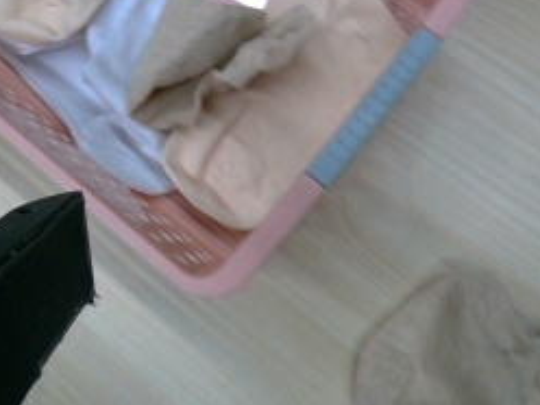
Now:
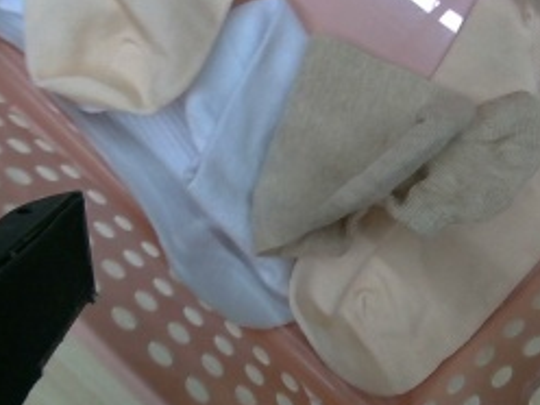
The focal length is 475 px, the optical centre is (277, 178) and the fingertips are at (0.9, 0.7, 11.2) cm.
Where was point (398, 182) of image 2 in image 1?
[218, 60]
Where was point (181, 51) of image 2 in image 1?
out of view
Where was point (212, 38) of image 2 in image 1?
out of view
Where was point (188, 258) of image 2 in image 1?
[92, 141]
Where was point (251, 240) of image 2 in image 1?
[127, 107]
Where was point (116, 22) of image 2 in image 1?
out of view
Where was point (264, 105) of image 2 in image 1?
[140, 34]
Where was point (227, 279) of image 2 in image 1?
[123, 162]
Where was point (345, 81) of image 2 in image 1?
[190, 14]
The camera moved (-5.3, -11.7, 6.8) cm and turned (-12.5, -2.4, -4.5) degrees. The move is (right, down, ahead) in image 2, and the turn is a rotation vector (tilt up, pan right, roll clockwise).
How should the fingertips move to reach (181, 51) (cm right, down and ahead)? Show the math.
Same point in image 1: out of view, so can't triangulate
Depth by eye: about 16.9 cm
Right of the camera = (x - centre x) * depth / focal length = (181 - 277) * 16.9 / 475 = -3.4 cm
Down from the camera = (y - centre y) * depth / focal length = (51 - 178) * 16.9 / 475 = -4.5 cm
From the fingertips = (right, down, depth) - fingertips = (-3.4, -4.5, 16.9) - (0.9, 0.7, 11.2) = (-4.3, -5.2, 5.7) cm
Between the fingers? no
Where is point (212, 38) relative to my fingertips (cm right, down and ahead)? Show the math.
Same point in image 1: out of view, so can't triangulate
Depth by eye: about 17.5 cm
Right of the camera = (x - centre x) * depth / focal length = (212 - 277) * 17.5 / 475 = -2.4 cm
Down from the camera = (y - centre y) * depth / focal length = (38 - 178) * 17.5 / 475 = -5.2 cm
From the fingertips = (right, down, depth) - fingertips = (-2.4, -5.2, 17.5) - (0.9, 0.7, 11.2) = (-3.3, -5.9, 6.3) cm
Between the fingers? no
